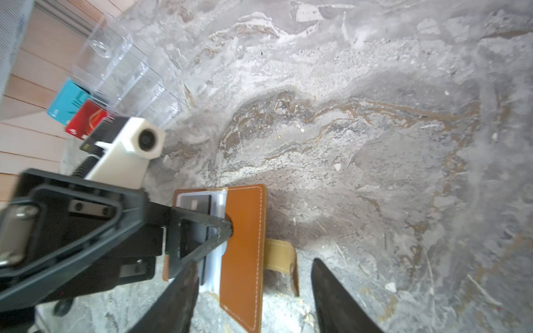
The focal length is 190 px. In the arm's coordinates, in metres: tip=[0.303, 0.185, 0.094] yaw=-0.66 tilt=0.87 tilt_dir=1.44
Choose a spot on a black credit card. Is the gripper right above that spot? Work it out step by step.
Black credit card: at (196, 205)
Spot straight below the gripper: (292, 250)
Offset right in the image ≈ -0.117 m
Offset up in the image ≈ 0.035 m
Image right, in the arm's axes = (cos(yaw), sin(yaw)) = (cos(-0.66), sin(-0.66)) = (0.790, -0.613)
Image up, in the arm's axes = (-sin(yaw), cos(yaw)) = (0.613, 0.790)
Move = offset right * image right + offset up * image up = -0.117 * (0.790, -0.613) + 0.035 * (0.613, 0.790) = (-0.071, 0.099) m
New position = tip + move = (0.303, 0.185) + (-0.071, 0.099) = (0.232, 0.284) m
Length of the move = sqrt((-0.071)^2 + 0.099^2) = 0.122 m
Lined up (within 0.02 m)? 0.122 >= 0.02, so no
